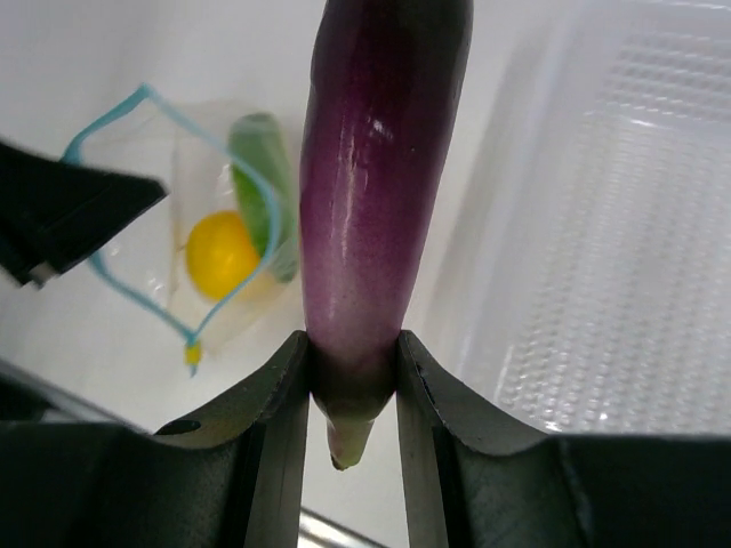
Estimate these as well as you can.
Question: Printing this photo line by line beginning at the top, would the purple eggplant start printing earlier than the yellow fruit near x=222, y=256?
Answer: yes

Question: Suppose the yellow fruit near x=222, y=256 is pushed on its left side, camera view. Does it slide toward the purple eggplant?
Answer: yes

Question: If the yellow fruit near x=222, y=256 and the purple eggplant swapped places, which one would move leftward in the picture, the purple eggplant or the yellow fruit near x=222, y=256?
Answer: the purple eggplant

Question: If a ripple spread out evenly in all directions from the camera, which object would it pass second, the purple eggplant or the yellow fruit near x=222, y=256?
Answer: the yellow fruit

